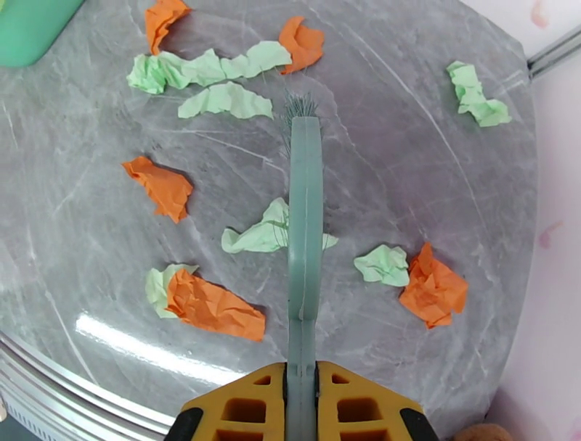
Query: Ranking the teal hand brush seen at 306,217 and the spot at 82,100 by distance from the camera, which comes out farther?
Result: The spot at 82,100
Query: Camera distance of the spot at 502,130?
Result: 34.9 cm
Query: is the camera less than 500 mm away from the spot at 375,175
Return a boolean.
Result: True
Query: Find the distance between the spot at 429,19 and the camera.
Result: 34.8 cm
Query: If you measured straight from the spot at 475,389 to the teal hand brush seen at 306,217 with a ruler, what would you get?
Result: 40.1 cm
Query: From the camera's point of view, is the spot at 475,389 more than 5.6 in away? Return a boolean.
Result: True
